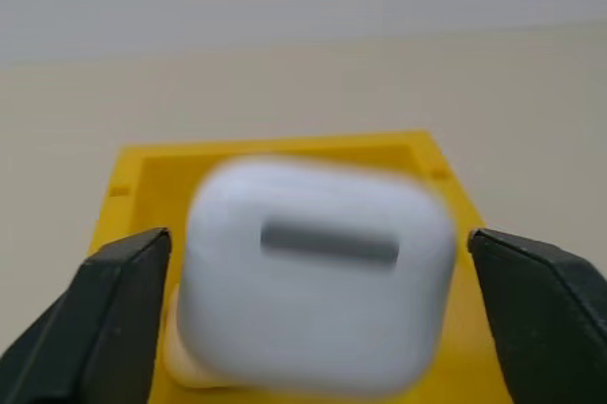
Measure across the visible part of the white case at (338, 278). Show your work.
Actual span ≈ 4.8 cm
Opposite edges: (182, 266), (450, 287)
Span in the image = sqrt((450 - 182)^2 + (287 - 266)^2) = 269 px
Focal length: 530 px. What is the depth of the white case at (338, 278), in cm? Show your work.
Distance from the camera = focal length * actual span / span in the image = 530 * 4.8 / 269 = 9.5 cm
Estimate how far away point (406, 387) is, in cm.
9.6
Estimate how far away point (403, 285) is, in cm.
9.2
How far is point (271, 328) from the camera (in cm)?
9.3
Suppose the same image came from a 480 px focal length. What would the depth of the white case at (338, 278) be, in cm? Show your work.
Distance from the camera = focal length * actual span / span in the image = 480 * 4.8 / 269 = 8.6 cm
